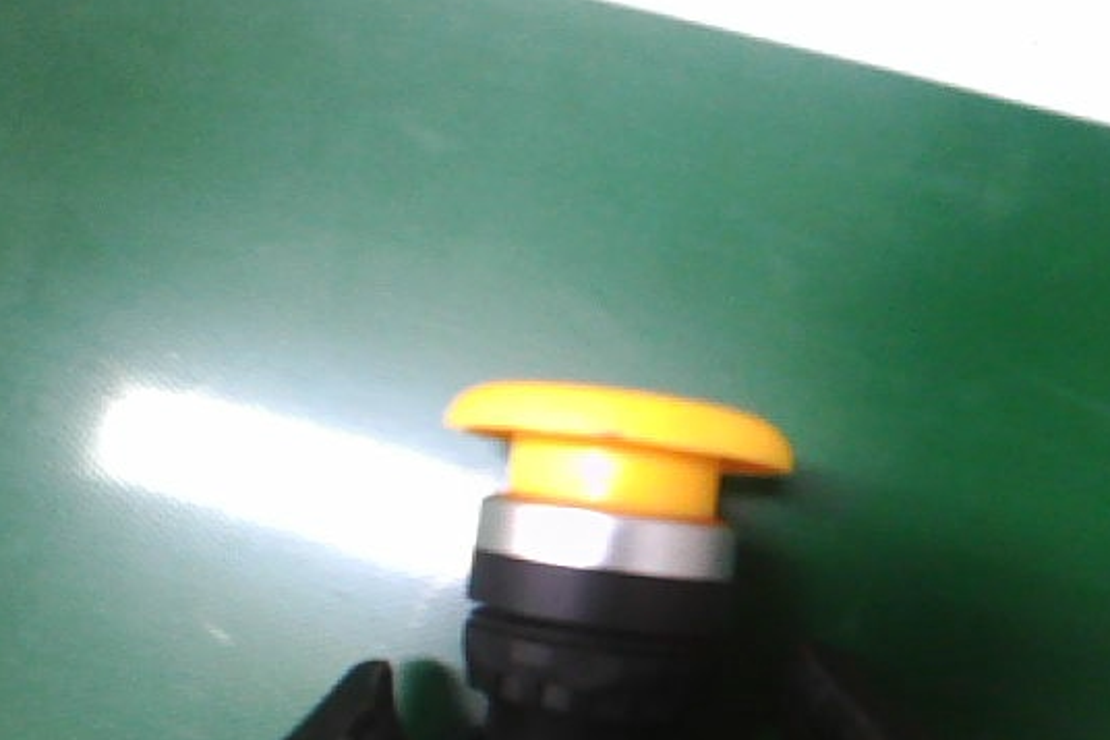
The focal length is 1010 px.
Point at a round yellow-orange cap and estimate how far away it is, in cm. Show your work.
Location: (611, 448)
Edge pixels: (611, 511), (624, 390)
Apparent size = √((624 - 611)² + (511 - 390)²) = 122 px
Physical size ≈ 1.1 cm
Depth = focal length × physical size / apparent size = 1010 × 1.1 / 122 = 9.1 cm
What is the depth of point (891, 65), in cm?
12.6
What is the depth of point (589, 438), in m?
0.093
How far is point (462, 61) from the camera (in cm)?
12.7
